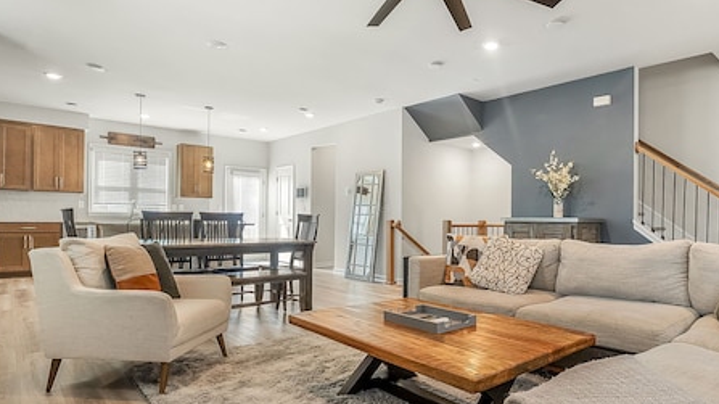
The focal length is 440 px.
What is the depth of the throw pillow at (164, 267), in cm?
309.4
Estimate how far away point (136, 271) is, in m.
2.72
